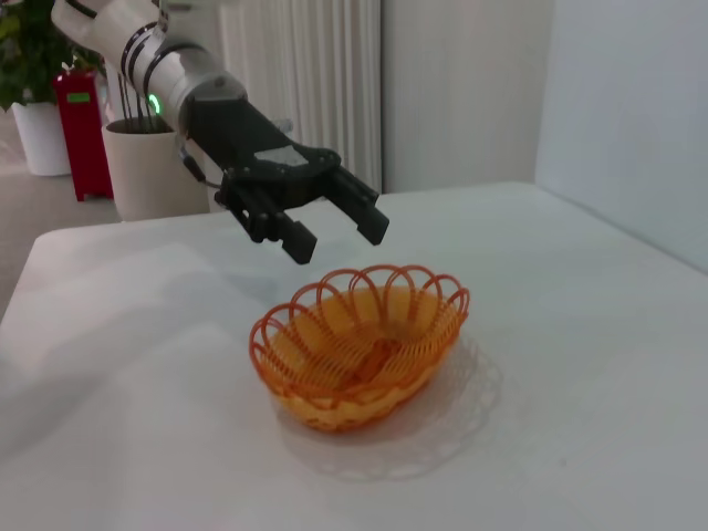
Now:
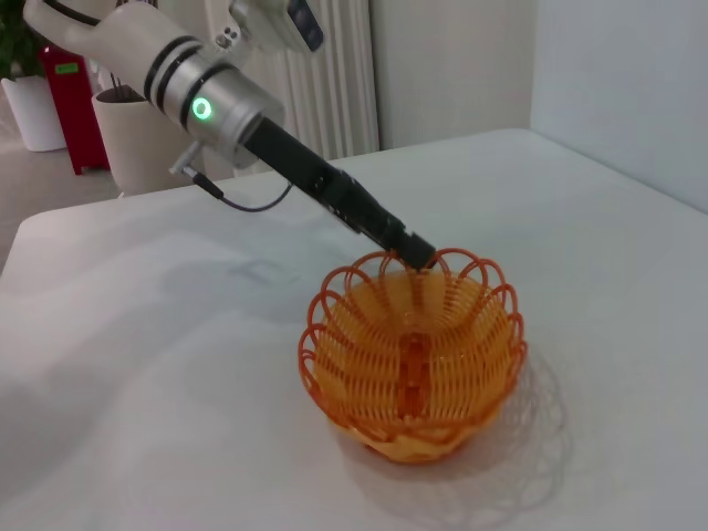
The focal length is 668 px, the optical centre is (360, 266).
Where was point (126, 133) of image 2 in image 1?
[132, 163]
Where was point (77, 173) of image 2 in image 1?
[80, 199]
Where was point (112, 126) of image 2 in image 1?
[119, 156]
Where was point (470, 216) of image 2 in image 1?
[466, 257]
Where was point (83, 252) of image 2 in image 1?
[87, 269]
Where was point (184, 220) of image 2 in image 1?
[187, 244]
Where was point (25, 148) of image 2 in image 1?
[29, 172]
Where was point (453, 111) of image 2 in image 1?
[453, 160]
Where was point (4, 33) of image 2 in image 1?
[21, 59]
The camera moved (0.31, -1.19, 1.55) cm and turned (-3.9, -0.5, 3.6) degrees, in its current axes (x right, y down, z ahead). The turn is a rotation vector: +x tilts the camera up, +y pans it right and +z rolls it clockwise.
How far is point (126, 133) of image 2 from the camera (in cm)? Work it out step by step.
In image 1: (132, 163)
Lens distortion: small
Corrected for the turn = (132, 163) rotated by (3.9, 0.5, -3.6) degrees = (128, 131)
Disparity in x = 128 − 126 = 2 px, too small to triangulate
Estimated depth ≈ 217.1 cm
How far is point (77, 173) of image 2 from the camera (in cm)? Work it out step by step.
In image 1: (80, 199)
Lens distortion: small
Corrected for the turn = (80, 199) rotated by (3.9, 0.5, -3.6) degrees = (79, 171)
Disparity in x = 79 − 77 = 2 px, too small to triangulate
Estimated depth ≈ 294.2 cm
